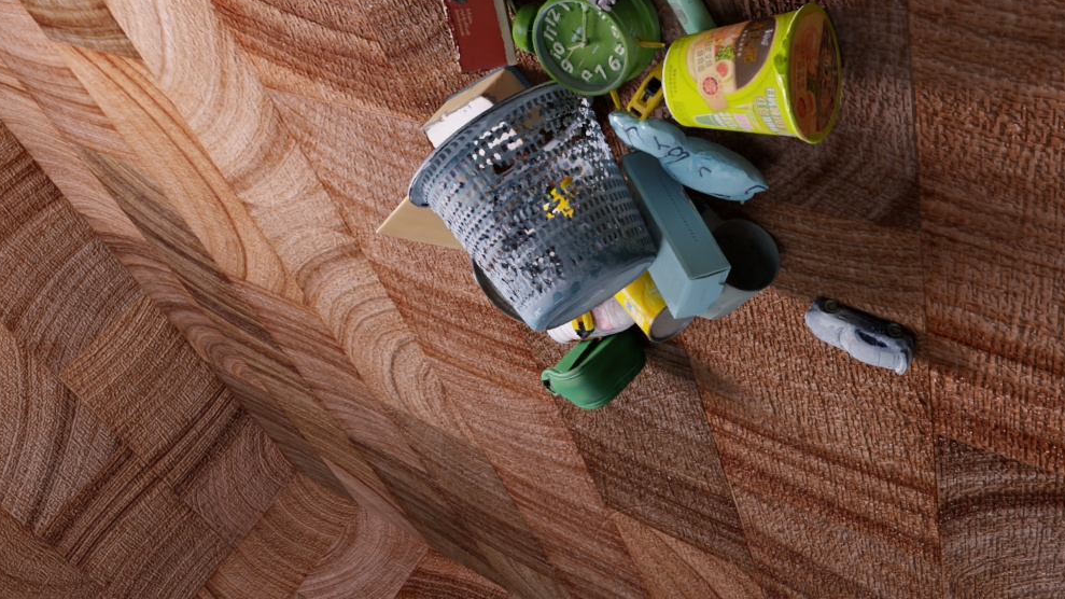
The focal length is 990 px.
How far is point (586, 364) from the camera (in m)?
1.351
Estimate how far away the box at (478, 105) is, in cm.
116.6
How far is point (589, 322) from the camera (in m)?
1.295
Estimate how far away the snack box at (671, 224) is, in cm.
104.1
